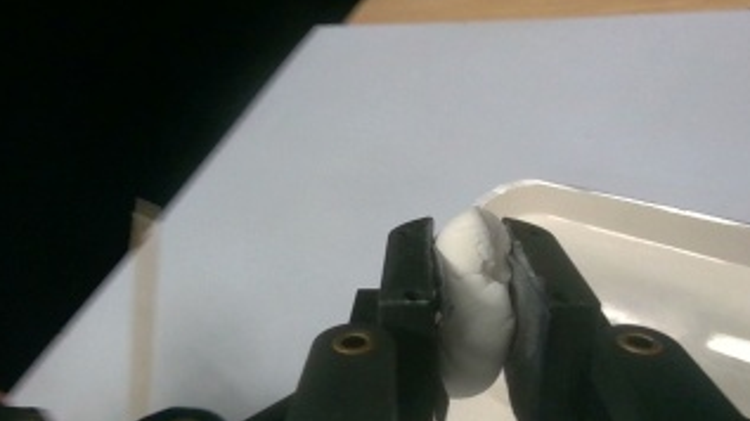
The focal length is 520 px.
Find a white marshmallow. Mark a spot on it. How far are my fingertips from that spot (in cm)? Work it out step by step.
Where the fingertips would meet: pixel (456, 266), depth ≈ 11.2 cm
White marshmallow: pixel (472, 301), depth ≈ 9.0 cm
Forward = object depth - fingertip depth = 9.0 - 11.2 = -2.2 cm
Right of the fingertips ≈ 0.1 cm
Down from the fingertips ≈ 0.5 cm
Total distance = sqrt(forward^2 + right^2 + down^2) = sqrt((-2.2)^2 + 0.1^2 + 0.5^2) = 2.3 cm
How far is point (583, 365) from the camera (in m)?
0.077
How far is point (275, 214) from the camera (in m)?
0.383
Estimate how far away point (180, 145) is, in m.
0.882
